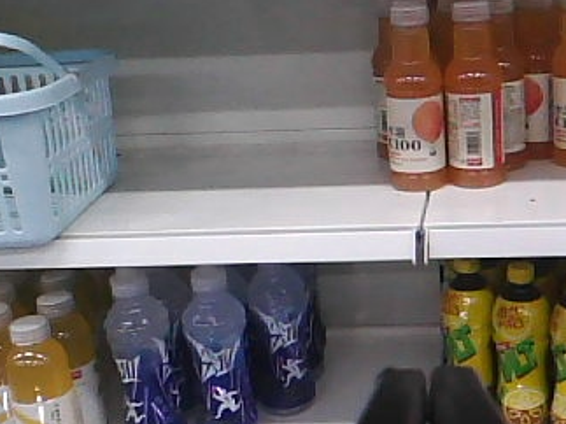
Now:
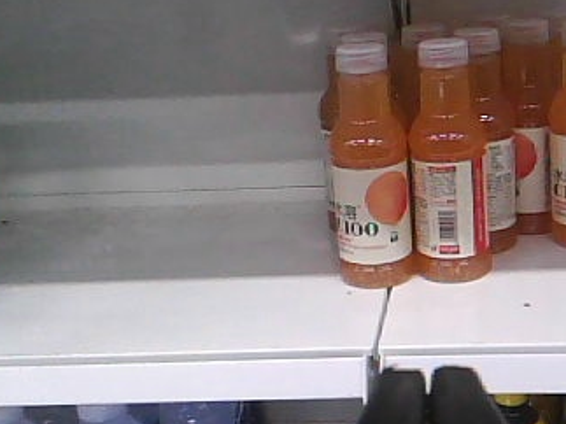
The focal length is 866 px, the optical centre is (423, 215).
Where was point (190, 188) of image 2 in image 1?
[264, 129]
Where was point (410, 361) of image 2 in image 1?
[447, 234]
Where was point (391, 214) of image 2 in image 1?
[431, 134]
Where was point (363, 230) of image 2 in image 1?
[410, 146]
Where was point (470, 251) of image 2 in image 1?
[490, 163]
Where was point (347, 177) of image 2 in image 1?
[398, 105]
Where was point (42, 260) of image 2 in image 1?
[157, 177]
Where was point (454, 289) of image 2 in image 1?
[477, 192]
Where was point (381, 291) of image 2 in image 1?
[422, 194]
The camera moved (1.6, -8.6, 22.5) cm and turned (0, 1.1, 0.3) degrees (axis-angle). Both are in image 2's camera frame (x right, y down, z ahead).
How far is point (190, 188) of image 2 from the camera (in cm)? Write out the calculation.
Same point in image 1: (264, 129)
Lens distortion: small
Without the rotation = (264, 129) rotated by (0, -1.1, -0.3) degrees = (246, 130)
Shift in y = 130 - 188 = -58 px
Pixels from centre = 130 - 215 = -85 px
Depth = (focal length × move down - pixels from centre × move ahead) / shift = (866 × (-8.6) - (-85) × 22.5) / (-58) = (-7447.6 - (-1912.5)) / (-58) = -5535.1 / (-58) = 95.4 cm
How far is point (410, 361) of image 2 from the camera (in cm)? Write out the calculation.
Same point in image 1: (447, 234)
Lens distortion: small
Without the rotation = (447, 234) rotated by (0, -1.1, -0.3) degrees = (430, 234)
Shift in y = 234 - 361 = -127 px
Pixels from centre = 234 - 215 = 19 px
Depth = (focal length × move down - pixels from centre × move ahead) / shift = (866 × (-8.6) - 19 × 22.5) / (-127) = (-7447.6 - 427.5) / (-127) = -7875.1 / (-127) = 62.0 cm
